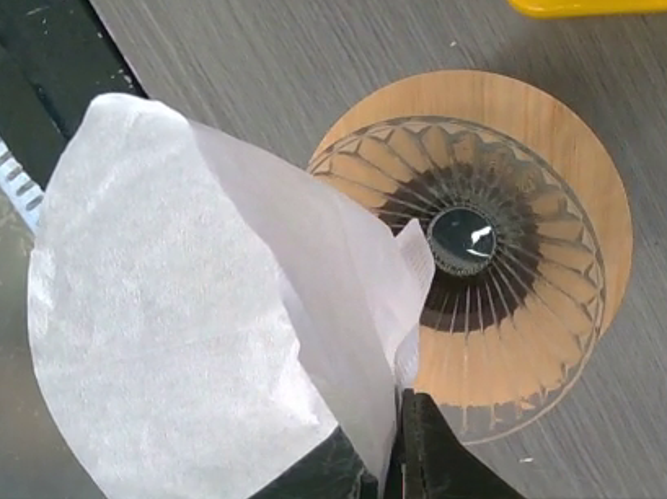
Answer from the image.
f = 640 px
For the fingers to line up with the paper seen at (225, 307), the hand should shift 3.4 cm to the left.
